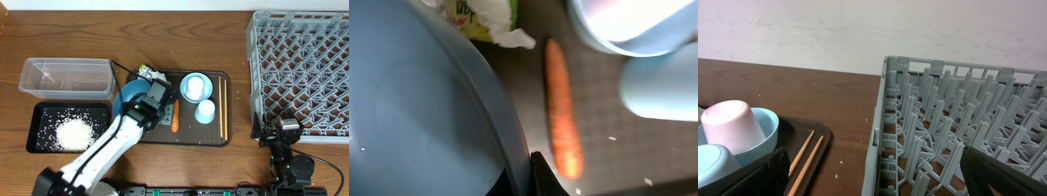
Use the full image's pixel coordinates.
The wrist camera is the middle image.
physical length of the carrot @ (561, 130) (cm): 13.9
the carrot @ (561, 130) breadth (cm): 2.5
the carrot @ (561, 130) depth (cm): 16.1
